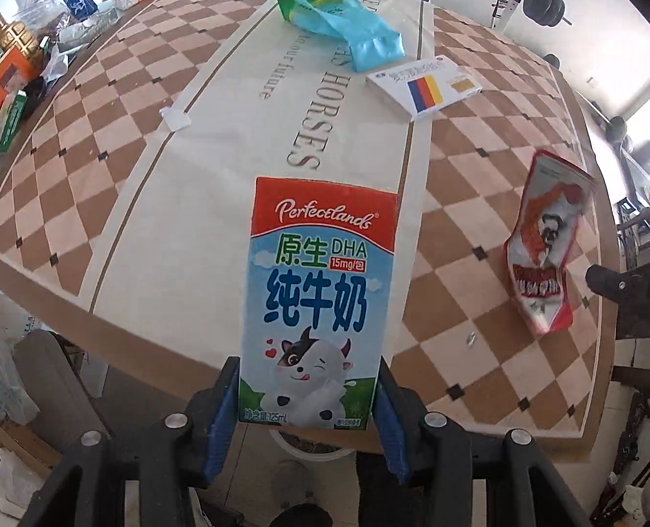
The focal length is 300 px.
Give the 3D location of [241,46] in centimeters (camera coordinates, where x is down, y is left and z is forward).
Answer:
(-26.6, 9.3, 28.3)

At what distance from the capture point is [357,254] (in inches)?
3.71

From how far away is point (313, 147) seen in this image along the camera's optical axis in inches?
9.57

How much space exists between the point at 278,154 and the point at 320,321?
186 millimetres

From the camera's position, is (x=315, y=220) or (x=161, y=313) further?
(x=161, y=313)

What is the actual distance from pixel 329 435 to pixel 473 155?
0.281 meters

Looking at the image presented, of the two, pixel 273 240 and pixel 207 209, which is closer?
pixel 273 240

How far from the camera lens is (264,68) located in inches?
10.68

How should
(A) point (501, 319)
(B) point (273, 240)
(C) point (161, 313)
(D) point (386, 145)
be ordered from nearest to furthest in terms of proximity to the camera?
1. (B) point (273, 240)
2. (C) point (161, 313)
3. (A) point (501, 319)
4. (D) point (386, 145)

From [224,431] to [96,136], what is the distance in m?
0.330

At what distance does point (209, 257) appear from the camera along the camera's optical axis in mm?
209

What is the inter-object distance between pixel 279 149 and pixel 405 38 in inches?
10.70

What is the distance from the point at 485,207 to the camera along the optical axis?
245 mm

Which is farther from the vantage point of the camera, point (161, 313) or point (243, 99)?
point (243, 99)

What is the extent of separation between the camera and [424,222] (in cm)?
23.3

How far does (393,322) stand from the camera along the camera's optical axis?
0.208 metres

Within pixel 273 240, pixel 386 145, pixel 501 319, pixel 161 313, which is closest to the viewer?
pixel 273 240

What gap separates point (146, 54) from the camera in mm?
278

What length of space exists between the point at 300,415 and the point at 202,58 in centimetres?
37.4

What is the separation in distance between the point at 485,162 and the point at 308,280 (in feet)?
0.855

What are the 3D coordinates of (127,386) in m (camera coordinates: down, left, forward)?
(0.404, 0.657, 0.782)

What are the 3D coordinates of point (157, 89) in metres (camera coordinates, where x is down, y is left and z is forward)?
(-0.201, 0.181, 0.257)

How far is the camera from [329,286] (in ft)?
0.306
